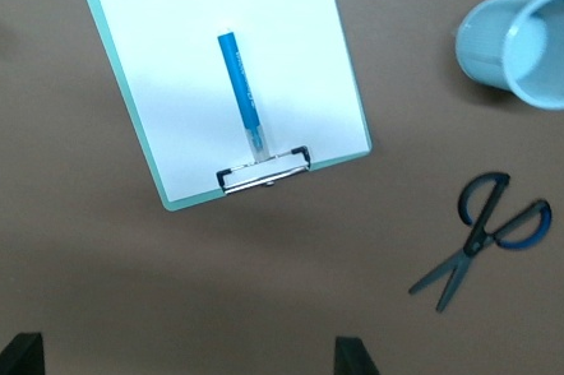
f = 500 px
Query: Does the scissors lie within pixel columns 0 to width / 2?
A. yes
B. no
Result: B. no
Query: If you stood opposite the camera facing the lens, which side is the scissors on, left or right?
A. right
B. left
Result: B. left
